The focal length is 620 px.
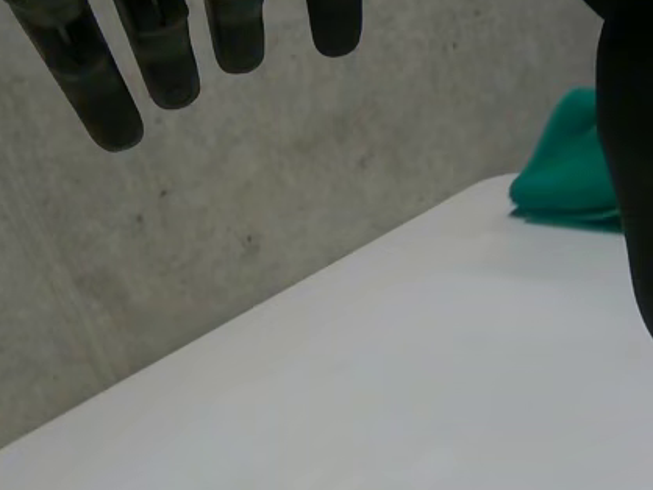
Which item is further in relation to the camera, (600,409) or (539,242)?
(539,242)

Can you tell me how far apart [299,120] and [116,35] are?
233 mm

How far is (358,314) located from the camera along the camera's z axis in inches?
24.09

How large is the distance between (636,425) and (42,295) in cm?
55.0

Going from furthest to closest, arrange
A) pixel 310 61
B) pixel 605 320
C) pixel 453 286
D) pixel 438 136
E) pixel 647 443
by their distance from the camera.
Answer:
pixel 438 136 > pixel 310 61 > pixel 453 286 > pixel 605 320 > pixel 647 443

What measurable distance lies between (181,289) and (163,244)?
0.185ft

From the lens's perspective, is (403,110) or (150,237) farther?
(403,110)

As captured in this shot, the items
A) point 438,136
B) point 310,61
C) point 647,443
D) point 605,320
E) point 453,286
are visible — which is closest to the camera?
point 647,443

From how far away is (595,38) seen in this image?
3.752ft

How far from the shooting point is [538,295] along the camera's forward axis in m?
0.514

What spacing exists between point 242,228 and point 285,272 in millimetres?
81

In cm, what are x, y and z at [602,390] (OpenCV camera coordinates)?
(16.9, 9.0, 36.3)

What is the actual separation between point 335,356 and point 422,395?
126 millimetres

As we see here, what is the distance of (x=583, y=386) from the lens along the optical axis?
37.4 cm

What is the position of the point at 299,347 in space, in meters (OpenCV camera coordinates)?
(-0.026, 0.098, 0.584)

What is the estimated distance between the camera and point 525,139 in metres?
1.040

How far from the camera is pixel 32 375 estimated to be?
622mm

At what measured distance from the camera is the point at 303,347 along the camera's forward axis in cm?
58.1

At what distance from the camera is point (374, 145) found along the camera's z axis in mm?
858

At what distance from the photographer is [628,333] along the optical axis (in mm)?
412

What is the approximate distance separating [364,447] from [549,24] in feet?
3.015

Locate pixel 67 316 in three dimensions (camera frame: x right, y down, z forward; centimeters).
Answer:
(-26.6, 7.4, 64.0)
